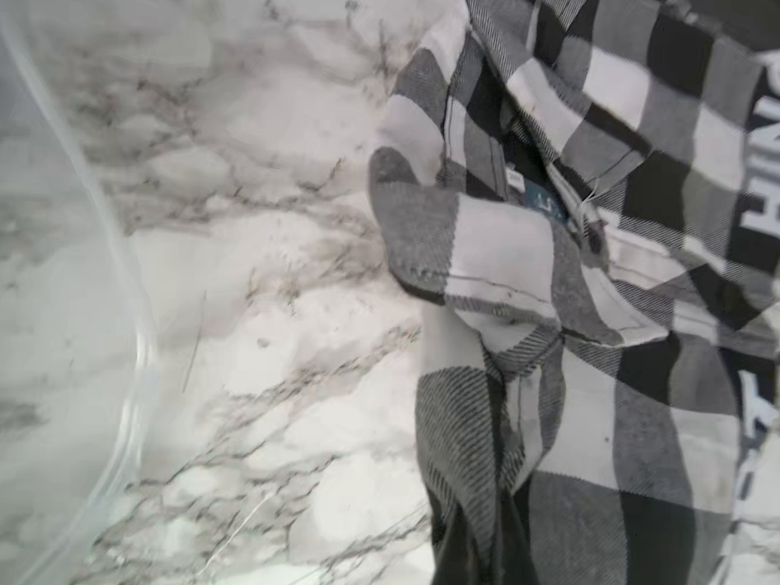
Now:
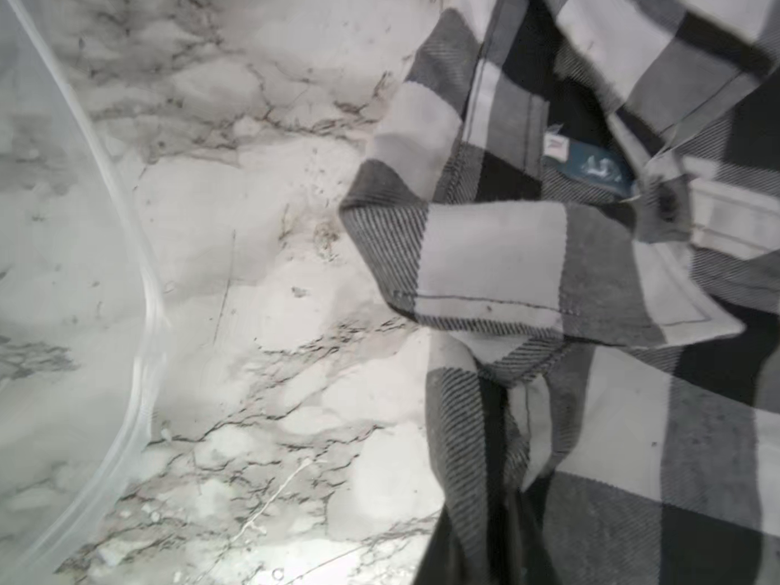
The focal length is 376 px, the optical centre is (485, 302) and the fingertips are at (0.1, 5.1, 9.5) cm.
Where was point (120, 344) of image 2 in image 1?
[97, 394]
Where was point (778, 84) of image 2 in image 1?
[653, 162]
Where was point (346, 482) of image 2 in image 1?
[307, 509]
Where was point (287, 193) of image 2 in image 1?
[254, 258]
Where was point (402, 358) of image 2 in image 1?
[357, 395]
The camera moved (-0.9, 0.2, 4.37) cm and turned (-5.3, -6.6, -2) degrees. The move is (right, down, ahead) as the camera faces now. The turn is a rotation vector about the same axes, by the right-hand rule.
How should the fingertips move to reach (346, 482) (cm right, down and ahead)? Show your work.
Match in image 1: (307, 509)
Lens distortion: small, but non-square pixels can throw off triangulation
Depth by eye ~ 18.4 cm
Right of the camera ~ -6.8 cm
Down from the camera ~ 8.2 cm
From the fingertips = (right, down, depth) - fingertips = (-6.8, 8.2, 18.4) - (0.1, 5.1, 9.5) = (-6.9, 3.1, 8.9) cm
Between the fingers? no
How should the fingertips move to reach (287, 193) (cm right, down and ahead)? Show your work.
Match in image 1: (254, 258)
Lens distortion: small, but non-square pixels can throw off triangulation
Depth by eye ~ 19.2 cm
Right of the camera ~ -10.0 cm
Down from the camera ~ -5.2 cm
From the fingertips = (right, down, depth) - fingertips = (-10.0, -5.2, 19.2) - (0.1, 5.1, 9.5) = (-10.1, -10.3, 9.7) cm
Between the fingers? no
